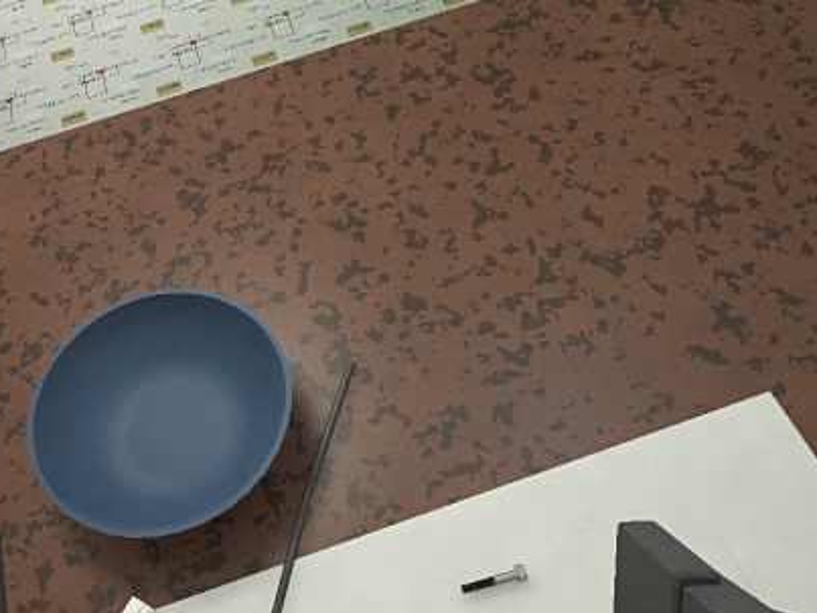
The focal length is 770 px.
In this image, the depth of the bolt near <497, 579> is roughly 38.0 cm.
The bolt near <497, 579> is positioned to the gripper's right.
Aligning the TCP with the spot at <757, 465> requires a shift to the right.
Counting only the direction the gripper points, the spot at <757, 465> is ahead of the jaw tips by 28.4 cm.
